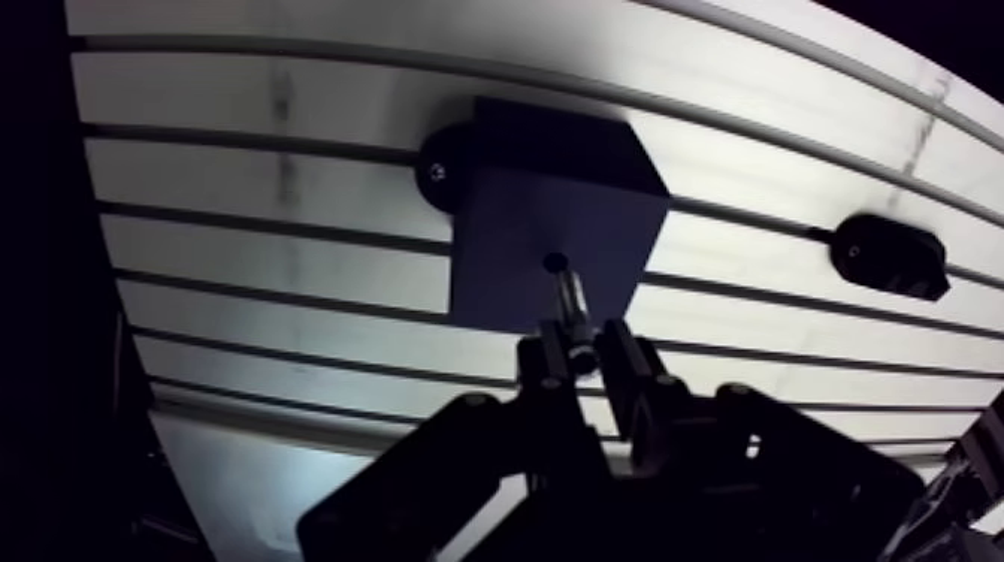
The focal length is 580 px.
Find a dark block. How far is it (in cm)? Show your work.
Location: (566, 196)
Endpoints: (459, 209), (653, 243)
Apparent span = √((653 − 459)² + (243 − 209)²) = 197 px
Real span ≈ 7.6 cm
Distance from the camera = focal length × real span ÷ apparent span = 580 × 7.6 ÷ 197 = 22.4 cm
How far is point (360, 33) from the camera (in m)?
0.230
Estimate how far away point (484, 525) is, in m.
0.468
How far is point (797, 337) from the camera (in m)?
0.349
